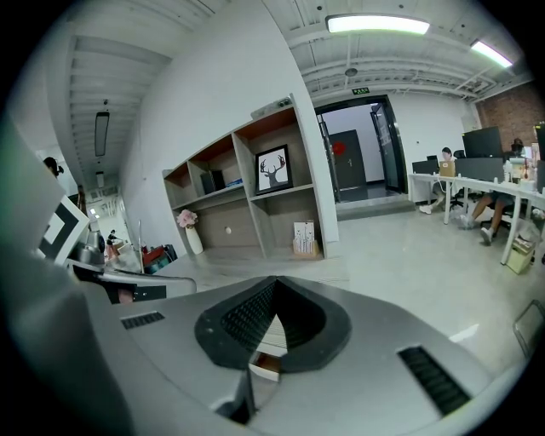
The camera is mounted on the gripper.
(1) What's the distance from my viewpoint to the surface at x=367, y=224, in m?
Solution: Depth: 2.13 metres.
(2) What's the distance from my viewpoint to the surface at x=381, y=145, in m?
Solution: Depth: 2.61 metres.
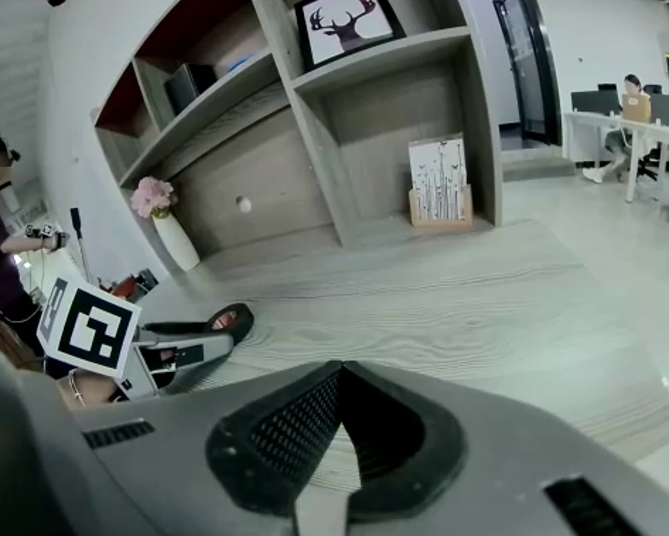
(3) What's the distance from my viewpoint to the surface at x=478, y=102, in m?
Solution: Depth: 0.21 metres.
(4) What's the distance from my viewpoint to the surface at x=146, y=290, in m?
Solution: Depth: 1.11 metres.
